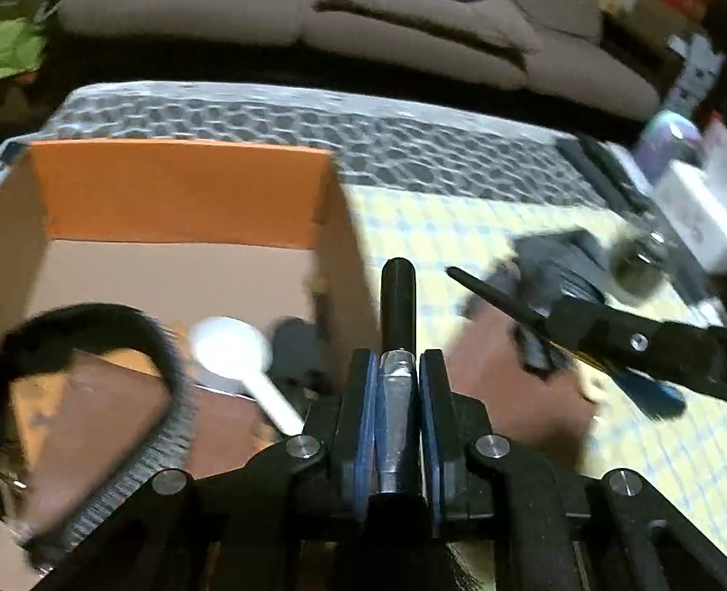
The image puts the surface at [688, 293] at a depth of 0.462 m.
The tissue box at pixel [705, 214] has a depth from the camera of 0.465 m.
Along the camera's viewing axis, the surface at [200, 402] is 0.237 m out.
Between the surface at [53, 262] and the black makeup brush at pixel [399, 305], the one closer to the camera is the black makeup brush at pixel [399, 305].
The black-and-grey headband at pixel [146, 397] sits 0.218 m from the camera.
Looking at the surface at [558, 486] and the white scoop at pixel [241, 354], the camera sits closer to the surface at [558, 486].
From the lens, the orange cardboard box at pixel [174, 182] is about 0.288 m away.
